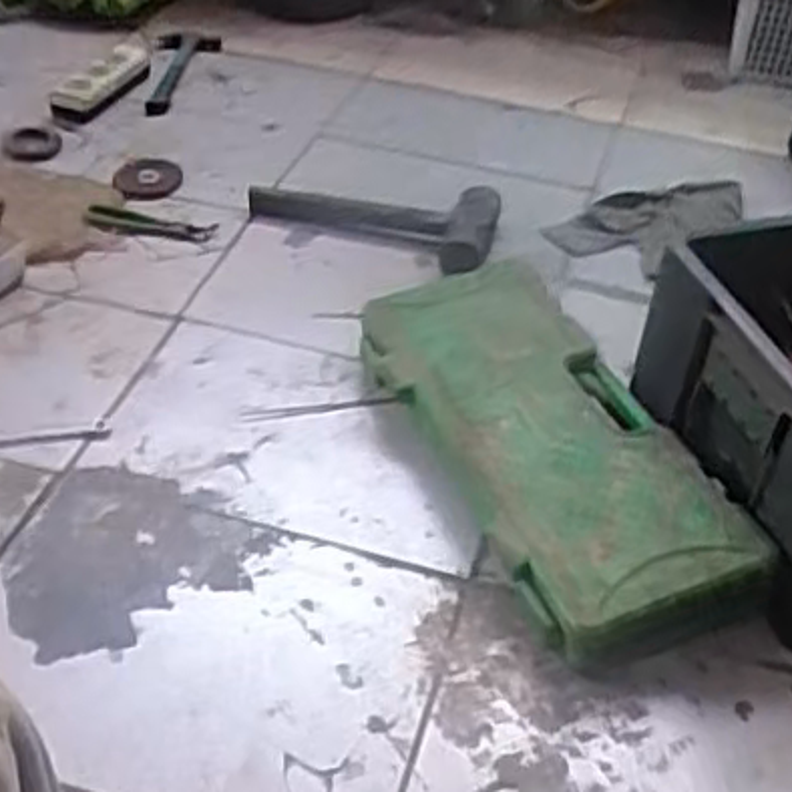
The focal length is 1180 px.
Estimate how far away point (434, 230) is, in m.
1.46
